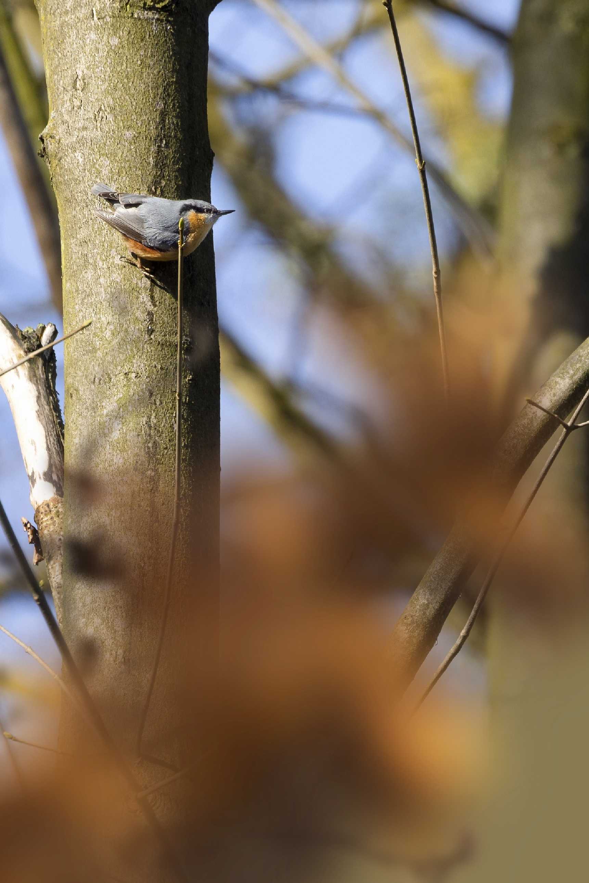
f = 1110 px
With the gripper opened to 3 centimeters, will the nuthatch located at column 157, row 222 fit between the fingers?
no
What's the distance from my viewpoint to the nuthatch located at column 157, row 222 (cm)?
106.8 centimeters
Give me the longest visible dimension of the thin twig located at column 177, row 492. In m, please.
0.479 meters
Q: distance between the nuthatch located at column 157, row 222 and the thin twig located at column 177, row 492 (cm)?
26.6 centimeters
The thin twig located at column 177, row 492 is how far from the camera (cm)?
99.8 centimeters
